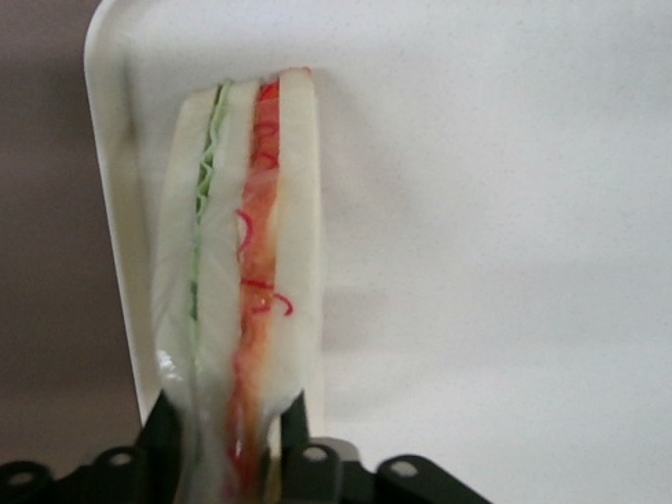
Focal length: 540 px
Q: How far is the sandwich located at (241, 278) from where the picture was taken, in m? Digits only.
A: 0.144
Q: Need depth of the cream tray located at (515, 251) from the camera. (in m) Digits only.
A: 0.222
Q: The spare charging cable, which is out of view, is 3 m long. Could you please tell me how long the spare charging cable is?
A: The spare charging cable is 3 m long.
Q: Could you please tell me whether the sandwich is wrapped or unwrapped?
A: The sandwich is wrapped in clear plastic.
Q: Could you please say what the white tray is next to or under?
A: The white tray is under the sandwich.
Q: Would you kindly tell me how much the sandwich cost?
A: I'm sorry, but I can't tell the sandwich's price from this photo.
